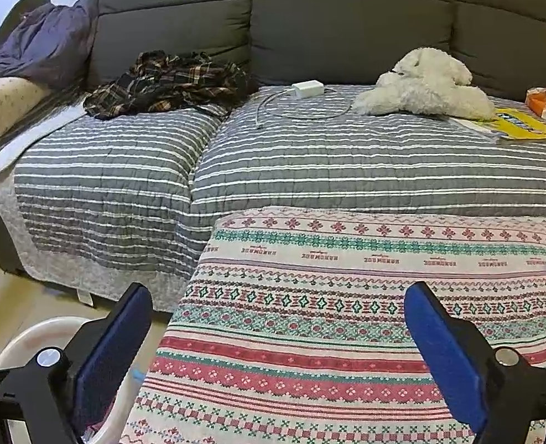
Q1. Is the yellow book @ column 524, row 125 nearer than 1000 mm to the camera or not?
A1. yep

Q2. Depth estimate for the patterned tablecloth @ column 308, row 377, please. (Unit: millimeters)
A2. 266

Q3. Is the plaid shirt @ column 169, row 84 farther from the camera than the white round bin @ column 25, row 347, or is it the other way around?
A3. plaid shirt

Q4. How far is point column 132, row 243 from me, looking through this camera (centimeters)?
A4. 55.4

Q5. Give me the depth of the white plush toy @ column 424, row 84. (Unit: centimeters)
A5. 55.5

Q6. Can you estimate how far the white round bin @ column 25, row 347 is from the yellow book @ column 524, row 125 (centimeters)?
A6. 90.5

